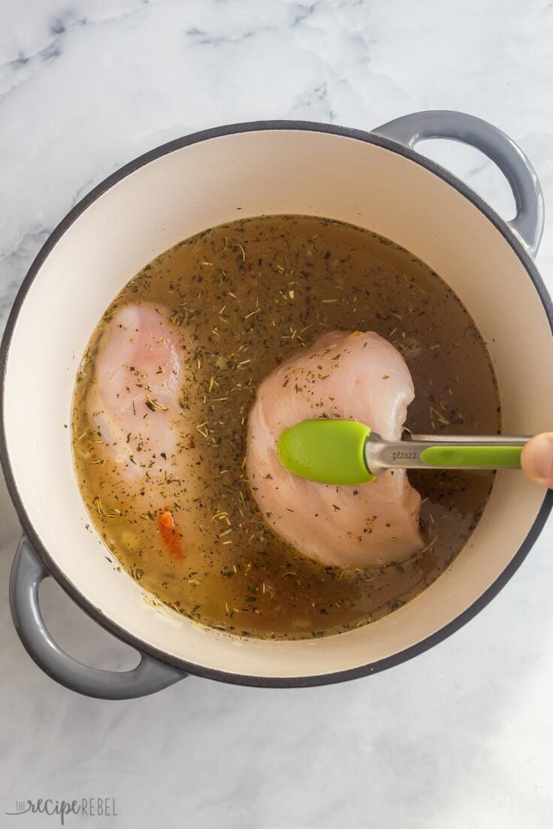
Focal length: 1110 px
Hey, how wide's the raw chicken breast at column 324, row 505? Use inches. Roughly is fine. roughly 3 inches
Measure longest side of the orange carrot piece. Use inches. Roughly is fine. I'd say 1 inch.
i need the depth for the orange carrot piece
Use inches. Roughly is fine. It's 24 inches away.
Give the depth of the raw chicken breast at column 324, row 505 relative to the camera. Use inches. Roughly is fine. It's 23 inches away.
